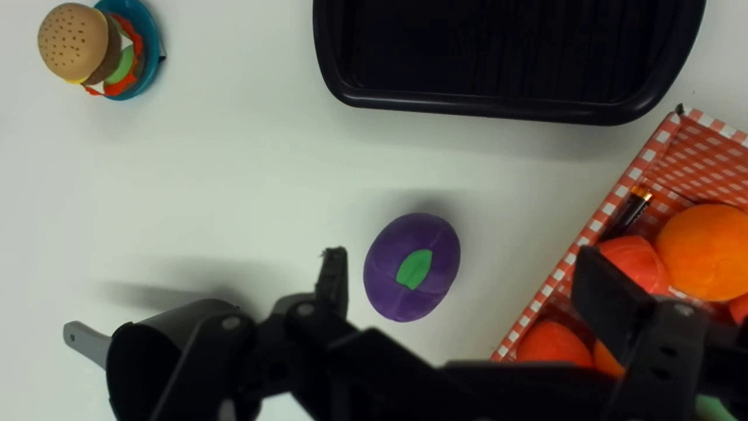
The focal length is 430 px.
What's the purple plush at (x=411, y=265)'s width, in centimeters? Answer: Best guess: 6.2 centimeters.
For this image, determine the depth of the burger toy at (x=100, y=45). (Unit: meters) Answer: Around 0.366 meters.
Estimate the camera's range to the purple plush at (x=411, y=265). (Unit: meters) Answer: The camera is 0.286 meters from the purple plush at (x=411, y=265).
